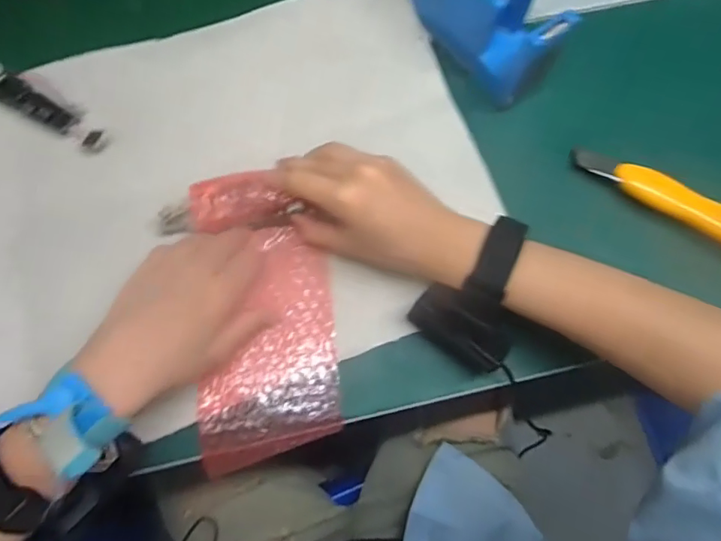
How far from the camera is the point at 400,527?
20.32 inches

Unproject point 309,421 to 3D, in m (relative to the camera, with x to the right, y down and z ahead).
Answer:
(-0.036, 0.105, 0.359)

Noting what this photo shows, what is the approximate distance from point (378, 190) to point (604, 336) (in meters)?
0.165

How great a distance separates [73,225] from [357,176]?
229 millimetres

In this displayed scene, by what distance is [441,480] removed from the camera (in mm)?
551

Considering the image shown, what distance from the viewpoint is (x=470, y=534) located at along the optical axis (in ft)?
1.639

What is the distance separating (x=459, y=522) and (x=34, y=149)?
505 mm

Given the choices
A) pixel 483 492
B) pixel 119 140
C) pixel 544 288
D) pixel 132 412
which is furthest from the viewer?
pixel 483 492

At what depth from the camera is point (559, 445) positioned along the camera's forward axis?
1115 mm

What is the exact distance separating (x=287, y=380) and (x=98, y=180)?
0.221 metres

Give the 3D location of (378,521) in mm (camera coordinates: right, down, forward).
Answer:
(19, 262, 539)

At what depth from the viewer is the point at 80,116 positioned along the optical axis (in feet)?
1.390

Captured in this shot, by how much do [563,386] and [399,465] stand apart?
26.05 inches

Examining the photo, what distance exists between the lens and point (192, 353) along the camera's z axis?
30.5 centimetres

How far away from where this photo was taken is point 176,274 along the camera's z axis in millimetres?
317

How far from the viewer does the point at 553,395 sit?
1126 millimetres

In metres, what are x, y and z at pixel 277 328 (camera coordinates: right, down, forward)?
(-0.061, 0.042, 0.374)

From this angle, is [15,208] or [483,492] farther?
[483,492]

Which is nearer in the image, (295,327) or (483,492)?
(295,327)

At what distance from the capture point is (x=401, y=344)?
402mm

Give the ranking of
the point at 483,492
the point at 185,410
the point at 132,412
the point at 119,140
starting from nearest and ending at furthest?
the point at 132,412 → the point at 185,410 → the point at 119,140 → the point at 483,492

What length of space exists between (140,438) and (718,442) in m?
0.342

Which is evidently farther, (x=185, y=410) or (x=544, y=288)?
(x=185, y=410)
